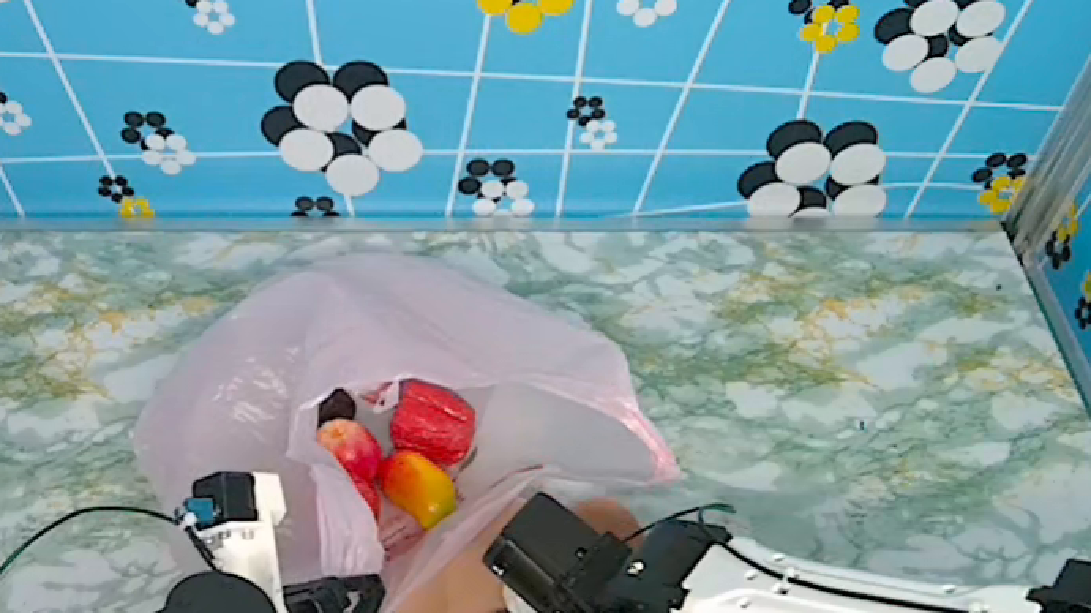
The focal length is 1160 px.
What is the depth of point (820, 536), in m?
0.994
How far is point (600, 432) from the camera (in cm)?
80.2
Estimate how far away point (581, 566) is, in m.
0.713
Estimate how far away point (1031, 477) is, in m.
1.032
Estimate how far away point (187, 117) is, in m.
1.174
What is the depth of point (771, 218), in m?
1.276
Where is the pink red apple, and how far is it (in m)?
(346, 441), 0.996 m
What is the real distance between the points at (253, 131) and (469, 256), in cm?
25.5
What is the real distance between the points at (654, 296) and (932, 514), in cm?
32.5
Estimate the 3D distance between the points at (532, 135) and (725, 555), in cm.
64.8
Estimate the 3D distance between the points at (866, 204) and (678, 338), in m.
0.292
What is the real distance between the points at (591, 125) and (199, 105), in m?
0.396
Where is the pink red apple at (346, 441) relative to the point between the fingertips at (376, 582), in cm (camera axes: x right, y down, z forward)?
-3.0, -6.9, 23.8
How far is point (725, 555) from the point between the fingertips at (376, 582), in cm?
23.5
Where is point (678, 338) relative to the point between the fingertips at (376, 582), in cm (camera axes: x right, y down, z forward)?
28.8, -15.5, 38.0
